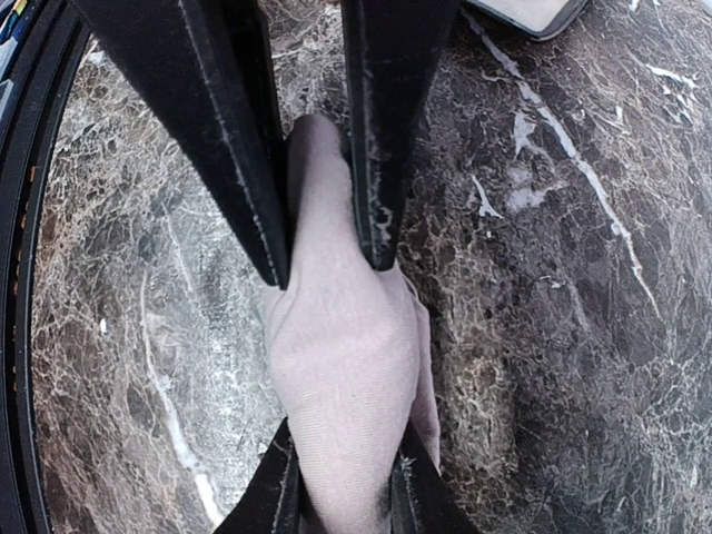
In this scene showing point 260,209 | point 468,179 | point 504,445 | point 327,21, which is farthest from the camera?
point 327,21

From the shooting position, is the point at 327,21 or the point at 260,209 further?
the point at 327,21

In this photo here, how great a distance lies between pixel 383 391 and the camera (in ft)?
0.248

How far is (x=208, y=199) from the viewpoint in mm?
125

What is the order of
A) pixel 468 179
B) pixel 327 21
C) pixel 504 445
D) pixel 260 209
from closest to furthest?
pixel 260 209 → pixel 504 445 → pixel 468 179 → pixel 327 21

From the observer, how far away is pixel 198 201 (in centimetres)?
12.5

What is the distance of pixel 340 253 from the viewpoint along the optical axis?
0.264 feet

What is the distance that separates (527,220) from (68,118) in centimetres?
20.6

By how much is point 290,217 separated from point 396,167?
0.032 metres

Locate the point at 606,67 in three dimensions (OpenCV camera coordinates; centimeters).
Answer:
(12.5, -9.5, 13.5)

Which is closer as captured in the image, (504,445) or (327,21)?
(504,445)

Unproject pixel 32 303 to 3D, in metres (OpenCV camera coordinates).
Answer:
(-0.128, 0.015, 0.120)

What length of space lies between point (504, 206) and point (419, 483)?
0.296 ft

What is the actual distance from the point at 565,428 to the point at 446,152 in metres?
0.101

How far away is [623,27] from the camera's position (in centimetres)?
14.3

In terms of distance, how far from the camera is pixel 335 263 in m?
0.080

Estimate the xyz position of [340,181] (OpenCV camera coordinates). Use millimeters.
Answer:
(-1, -19, 85)

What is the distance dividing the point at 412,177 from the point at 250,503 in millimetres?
105

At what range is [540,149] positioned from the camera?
125mm

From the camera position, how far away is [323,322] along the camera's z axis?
0.078 metres

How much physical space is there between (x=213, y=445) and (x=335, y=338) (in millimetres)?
63

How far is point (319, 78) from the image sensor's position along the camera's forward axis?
0.136 metres

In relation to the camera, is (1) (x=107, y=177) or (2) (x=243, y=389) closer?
(2) (x=243, y=389)

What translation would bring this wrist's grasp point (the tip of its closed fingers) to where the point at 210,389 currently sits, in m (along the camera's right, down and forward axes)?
(-0.042, -0.014, 0.016)

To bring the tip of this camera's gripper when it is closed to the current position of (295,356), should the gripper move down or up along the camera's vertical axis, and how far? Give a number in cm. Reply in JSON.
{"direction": "up", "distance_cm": 3.3}

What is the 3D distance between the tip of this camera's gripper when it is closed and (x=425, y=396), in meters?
0.029

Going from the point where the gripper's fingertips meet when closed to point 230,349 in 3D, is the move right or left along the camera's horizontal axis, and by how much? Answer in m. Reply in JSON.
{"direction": "left", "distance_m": 0.036}
